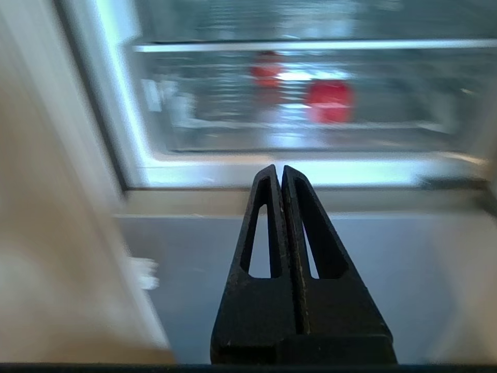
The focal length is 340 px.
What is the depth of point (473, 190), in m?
0.52
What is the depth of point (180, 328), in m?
0.72
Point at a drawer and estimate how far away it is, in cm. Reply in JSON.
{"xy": [230, 122], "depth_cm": 51.6}
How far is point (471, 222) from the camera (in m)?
0.50
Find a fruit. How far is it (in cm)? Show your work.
Pixel: (331, 100)
Edges: (304, 101), (353, 101)
Apparent size = 353 - 304 = 49 px
True size ~ 7.5 cm
Depth = focal length * true size / apparent size = 340 * 7.5 / 49 = 52.0 cm
